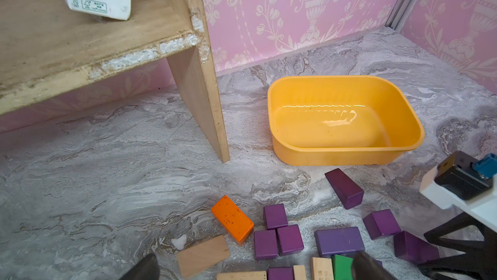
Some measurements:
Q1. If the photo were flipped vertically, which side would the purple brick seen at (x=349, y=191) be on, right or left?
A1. Right.

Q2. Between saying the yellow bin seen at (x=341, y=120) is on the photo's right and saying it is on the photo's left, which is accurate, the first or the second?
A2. The first.

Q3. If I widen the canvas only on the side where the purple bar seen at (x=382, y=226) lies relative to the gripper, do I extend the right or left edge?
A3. Right.

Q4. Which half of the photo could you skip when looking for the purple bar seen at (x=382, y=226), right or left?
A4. Left.

